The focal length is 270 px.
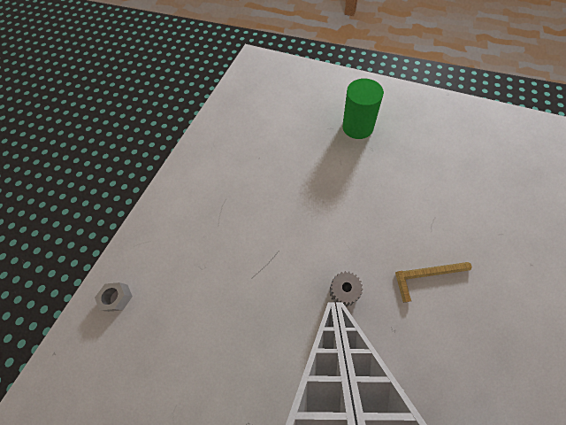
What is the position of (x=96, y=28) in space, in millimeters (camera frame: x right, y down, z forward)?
(-241, -241, 385)

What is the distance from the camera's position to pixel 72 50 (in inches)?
14.57

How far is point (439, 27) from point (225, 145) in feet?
5.41

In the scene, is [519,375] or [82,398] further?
[82,398]

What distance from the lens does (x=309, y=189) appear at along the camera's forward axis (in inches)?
9.79

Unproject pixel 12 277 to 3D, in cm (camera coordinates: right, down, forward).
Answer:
(-22.0, 5.4, 24.9)

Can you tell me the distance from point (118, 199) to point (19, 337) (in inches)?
4.85

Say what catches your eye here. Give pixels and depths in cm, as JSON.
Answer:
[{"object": "cylinder", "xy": [362, 107], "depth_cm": 22.9}, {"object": "gear", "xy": [348, 284], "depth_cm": 19.3}, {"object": "hex key", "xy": [424, 273], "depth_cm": 20.1}, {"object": "nut", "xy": [108, 294], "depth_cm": 22.6}]

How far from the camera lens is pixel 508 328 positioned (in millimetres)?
184

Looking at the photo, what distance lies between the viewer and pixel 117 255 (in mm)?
244

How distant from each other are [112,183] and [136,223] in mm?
55

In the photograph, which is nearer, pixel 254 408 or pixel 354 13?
pixel 254 408

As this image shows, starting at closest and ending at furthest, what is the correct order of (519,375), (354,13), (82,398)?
(519,375), (82,398), (354,13)

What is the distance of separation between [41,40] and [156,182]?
11.58 inches

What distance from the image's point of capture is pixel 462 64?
1.23 meters

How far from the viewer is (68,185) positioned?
0.28 m

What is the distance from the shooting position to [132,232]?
9.88 inches

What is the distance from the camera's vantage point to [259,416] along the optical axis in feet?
0.60
